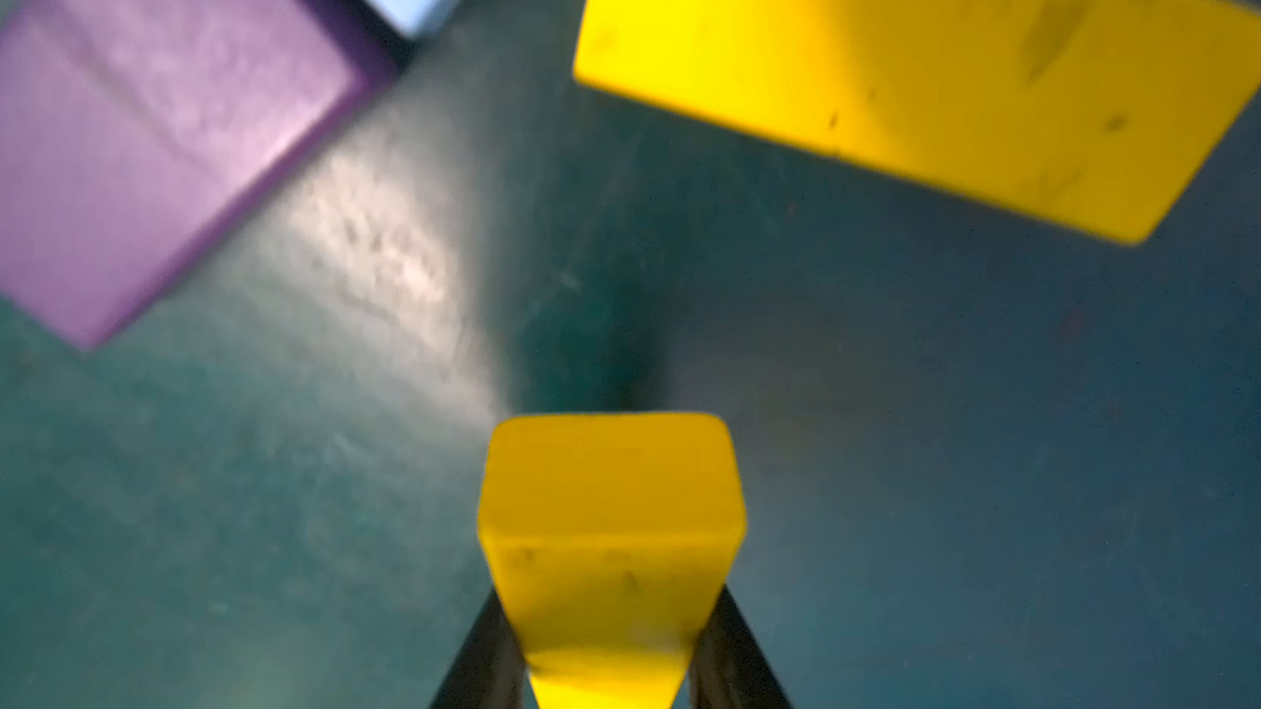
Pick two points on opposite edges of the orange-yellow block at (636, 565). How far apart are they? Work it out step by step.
Real size ~ 3.2 cm
Endpoints: (490, 568), (729, 564)
Size in the image = sqrt((729 - 490)**2 + (568 - 564)**2) = 239 px
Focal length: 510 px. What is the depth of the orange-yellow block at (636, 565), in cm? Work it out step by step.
Distance from the camera = focal length * real size / size in the image = 510 * 3.2 / 239 = 6.8 cm
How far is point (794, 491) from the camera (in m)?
0.12
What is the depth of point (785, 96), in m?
0.07
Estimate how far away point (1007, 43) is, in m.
0.07
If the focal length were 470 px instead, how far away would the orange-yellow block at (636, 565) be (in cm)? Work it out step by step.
Distance from the camera = focal length * real size / size in the image = 470 * 3.2 / 239 = 6.3 cm
